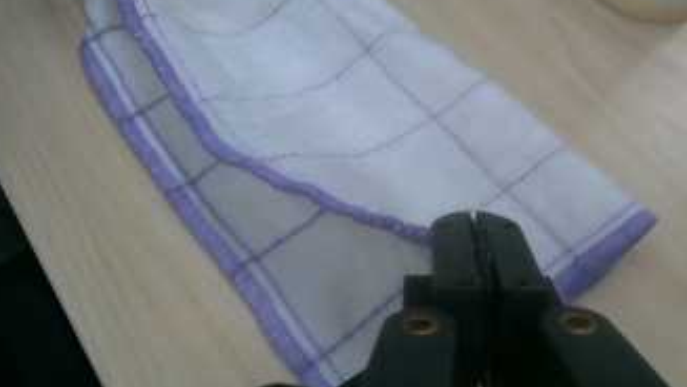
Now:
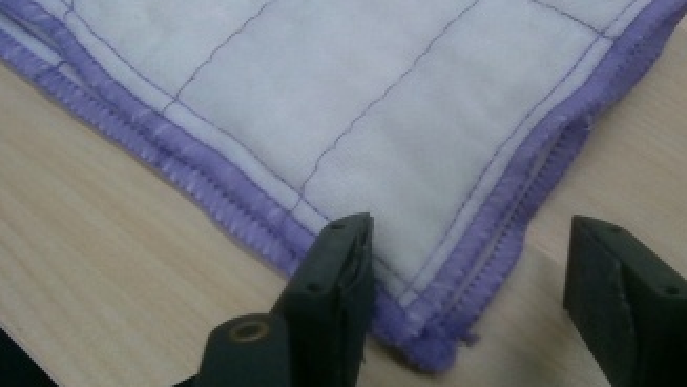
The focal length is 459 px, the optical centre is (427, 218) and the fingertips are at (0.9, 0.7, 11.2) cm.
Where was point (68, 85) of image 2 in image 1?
[186, 201]
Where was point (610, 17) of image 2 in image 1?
[576, 241]
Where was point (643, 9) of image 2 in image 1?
[598, 242]
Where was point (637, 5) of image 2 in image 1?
[595, 238]
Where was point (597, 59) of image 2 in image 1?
[560, 265]
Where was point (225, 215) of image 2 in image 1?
[269, 325]
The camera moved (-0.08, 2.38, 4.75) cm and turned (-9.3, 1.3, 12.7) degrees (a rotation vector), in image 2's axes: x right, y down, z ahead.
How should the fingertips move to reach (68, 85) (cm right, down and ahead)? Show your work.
Same point in image 1: (186, 201)
Lens distortion: small
Without the rotation = (186, 201) rotated by (9.3, -1.3, -12.7) degrees = (164, 182)
Shift in y = 182 − 85 = 97 px
Pixels from centre = 182 − 218 = -36 px
Depth = (focal length × move down − pixels from centre × move ahead) / shift = (459 × 2.38 − (-36) × 4.75) / 97 = (1092.42 − (-171)) / 97 = 1263.42 / 97 = 13.0 cm
Right of the camera = (x − centre x) × depth / focal length = (68 − 427) × 13.0 / 459 = -10.2 cm
Down from the camera = (y − centre y) × depth / focal length = (85 − 218) × 13.0 / 459 = -3.8 cm
From the fingertips = (right, down, depth) − fingertips = (-10.2, -3.8, 13.0) − (0.9, 0.7, 11.2) = (-11.1, -4.5, 1.8) cm
Between the fingers? no
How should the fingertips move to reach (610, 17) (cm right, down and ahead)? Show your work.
Same point in image 1: (576, 241)
Lens distortion: small
Without the rotation = (576, 241) rotated by (9.3, -1.3, -12.7) degrees = (559, 135)
Shift in y = 135 − 17 = 118 px
Pixels from centre = 135 − 218 = -83 px
Depth = (focal length × move down − pixels from centre × move ahead) / shift = (459 × 2.38 − (-83) × 4.75) / 118 = (1092.42 − (-394.25)) / 118 = 1486.67 / 118 = 12.6 cm
Right of the camera = (x − centre x) × depth / focal length = (610 − 427) × 12.6 / 459 = 5.0 cm
Down from the camera = (y − centre y) × depth / focal length = (17 − 218) × 12.6 / 459 = -5.5 cm
From the fingertips = (right, down, depth) − fingertips = (5.0, -5.5, 12.6) − (0.9, 0.7, 11.2) = (4.1, -6.2, 1.4) cm
Between the fingers? no
